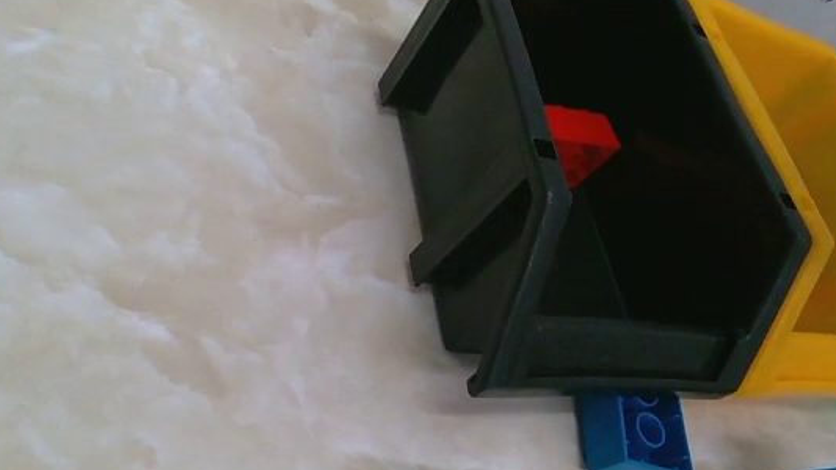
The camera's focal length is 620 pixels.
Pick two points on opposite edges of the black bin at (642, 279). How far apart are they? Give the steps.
Physical span ≈ 13.5 cm
Edge pixels: (410, 161), (769, 161)
Span in pixels = 769 - 410 = 359 px
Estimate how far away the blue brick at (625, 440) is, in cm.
22.9
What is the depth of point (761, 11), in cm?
51.6
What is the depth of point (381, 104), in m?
0.277
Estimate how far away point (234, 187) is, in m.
0.226
